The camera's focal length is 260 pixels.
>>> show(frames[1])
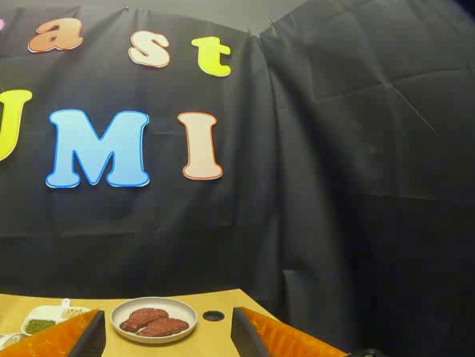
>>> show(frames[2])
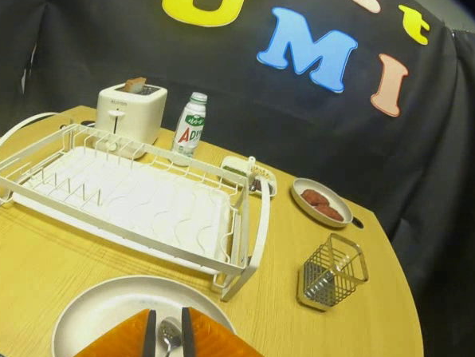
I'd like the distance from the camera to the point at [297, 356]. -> 262 mm.
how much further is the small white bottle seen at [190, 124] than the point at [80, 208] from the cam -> 206 mm.
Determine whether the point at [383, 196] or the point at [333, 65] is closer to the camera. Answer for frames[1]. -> The point at [383, 196].
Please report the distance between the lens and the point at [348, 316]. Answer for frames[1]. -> 727 mm.
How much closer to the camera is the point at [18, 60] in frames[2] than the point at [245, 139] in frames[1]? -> 525 mm.
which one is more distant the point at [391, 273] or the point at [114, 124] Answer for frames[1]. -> The point at [114, 124].
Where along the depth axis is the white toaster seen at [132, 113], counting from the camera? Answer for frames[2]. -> 477 mm.
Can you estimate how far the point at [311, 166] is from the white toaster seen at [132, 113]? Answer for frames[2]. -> 743 mm.
